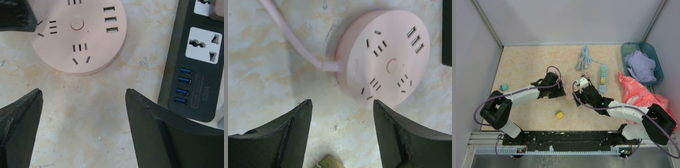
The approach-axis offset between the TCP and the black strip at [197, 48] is 0.058 metres.
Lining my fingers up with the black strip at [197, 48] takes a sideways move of 0.117 metres to the right.
